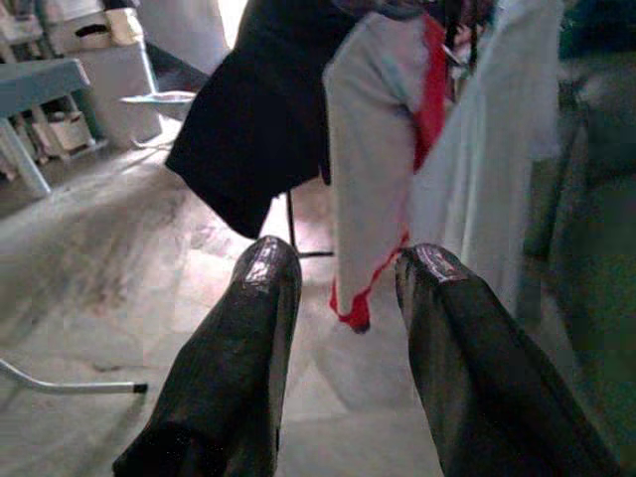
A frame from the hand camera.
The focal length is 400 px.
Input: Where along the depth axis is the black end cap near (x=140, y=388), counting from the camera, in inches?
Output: 37.7 in
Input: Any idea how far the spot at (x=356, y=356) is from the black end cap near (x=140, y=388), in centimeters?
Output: 52.5 cm
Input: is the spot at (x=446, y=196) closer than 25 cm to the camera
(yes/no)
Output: No
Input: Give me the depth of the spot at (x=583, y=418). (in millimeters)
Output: 57 mm
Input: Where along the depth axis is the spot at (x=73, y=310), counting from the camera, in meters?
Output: 1.238 m
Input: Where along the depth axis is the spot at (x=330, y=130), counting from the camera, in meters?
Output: 0.577 m
